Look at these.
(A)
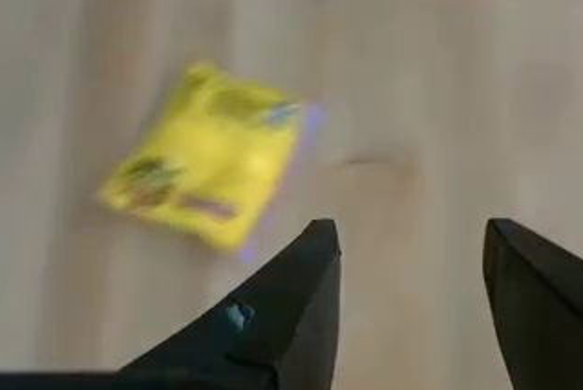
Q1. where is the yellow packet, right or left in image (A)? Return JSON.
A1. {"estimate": "left"}

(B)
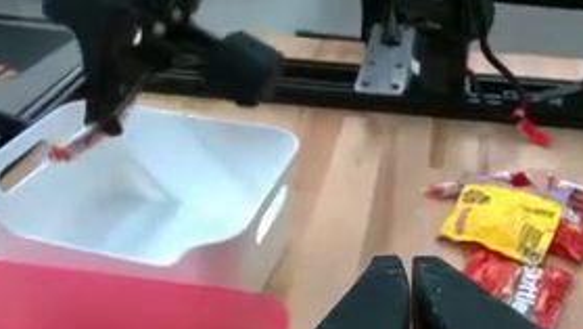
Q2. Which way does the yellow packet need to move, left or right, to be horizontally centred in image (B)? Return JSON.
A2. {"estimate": "left"}

